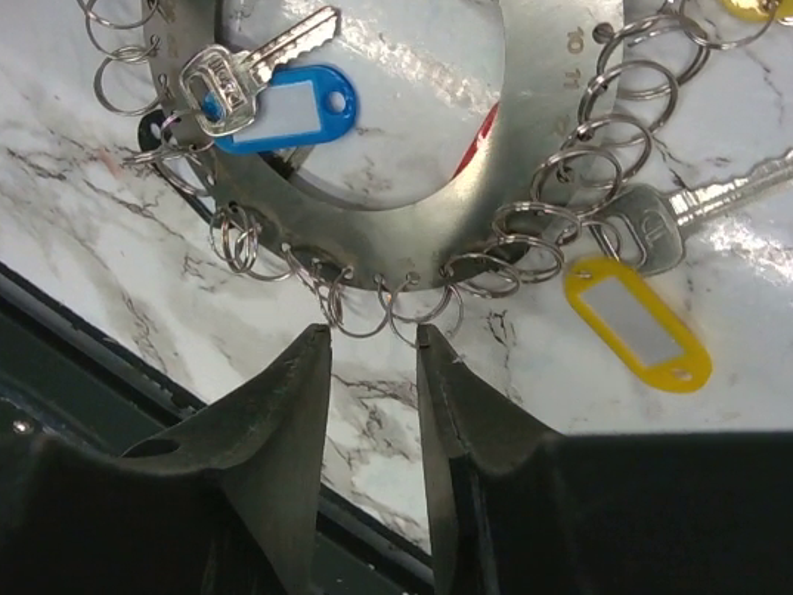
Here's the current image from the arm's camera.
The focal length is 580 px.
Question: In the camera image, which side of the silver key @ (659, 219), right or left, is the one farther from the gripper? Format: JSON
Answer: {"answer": "right"}

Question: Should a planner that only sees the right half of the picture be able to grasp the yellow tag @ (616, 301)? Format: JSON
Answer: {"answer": "yes"}

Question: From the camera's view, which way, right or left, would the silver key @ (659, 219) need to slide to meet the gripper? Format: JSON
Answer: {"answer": "left"}

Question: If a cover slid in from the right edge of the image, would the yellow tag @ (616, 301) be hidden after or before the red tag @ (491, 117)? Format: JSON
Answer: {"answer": "before"}

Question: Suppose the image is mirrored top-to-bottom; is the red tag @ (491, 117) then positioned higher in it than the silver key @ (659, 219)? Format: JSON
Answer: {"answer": "no"}

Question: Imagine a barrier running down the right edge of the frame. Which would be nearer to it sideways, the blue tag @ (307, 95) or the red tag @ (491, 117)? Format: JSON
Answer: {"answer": "the red tag"}

